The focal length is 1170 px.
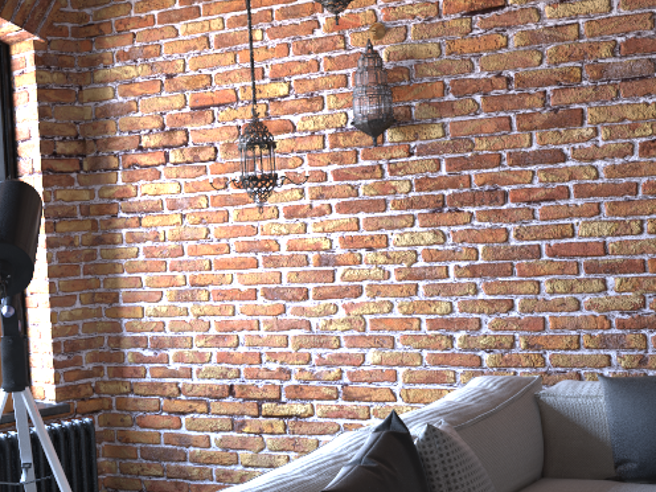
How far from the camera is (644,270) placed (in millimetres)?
4110

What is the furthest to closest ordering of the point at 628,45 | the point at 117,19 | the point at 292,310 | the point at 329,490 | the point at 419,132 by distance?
the point at 117,19
the point at 292,310
the point at 419,132
the point at 628,45
the point at 329,490

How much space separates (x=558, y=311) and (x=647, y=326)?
1.03 feet

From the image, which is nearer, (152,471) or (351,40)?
(351,40)

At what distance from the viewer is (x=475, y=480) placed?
2.81 metres

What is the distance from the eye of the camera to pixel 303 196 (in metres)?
4.72

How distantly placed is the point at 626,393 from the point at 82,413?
2.51 m

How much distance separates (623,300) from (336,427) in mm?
1258

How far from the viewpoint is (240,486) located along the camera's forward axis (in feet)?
8.87

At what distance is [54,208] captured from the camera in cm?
510

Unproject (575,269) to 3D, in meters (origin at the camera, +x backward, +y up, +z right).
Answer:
(-4.22, -0.08, 0.88)

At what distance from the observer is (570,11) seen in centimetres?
418

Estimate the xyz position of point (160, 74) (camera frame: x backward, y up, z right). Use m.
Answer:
(-5.02, 0.74, -0.72)

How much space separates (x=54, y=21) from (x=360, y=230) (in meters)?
1.71

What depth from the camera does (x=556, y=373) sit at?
4.28 m

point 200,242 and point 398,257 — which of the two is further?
point 200,242

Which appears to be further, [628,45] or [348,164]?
[348,164]

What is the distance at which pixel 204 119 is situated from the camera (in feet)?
16.1

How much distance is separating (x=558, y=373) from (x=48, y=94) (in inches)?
97.8

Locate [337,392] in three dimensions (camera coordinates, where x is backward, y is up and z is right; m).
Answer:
(-4.69, -0.58, 0.04)

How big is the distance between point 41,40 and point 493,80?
2.00 m

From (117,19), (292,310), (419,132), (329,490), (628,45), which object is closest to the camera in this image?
(329,490)

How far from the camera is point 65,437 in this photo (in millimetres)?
4880
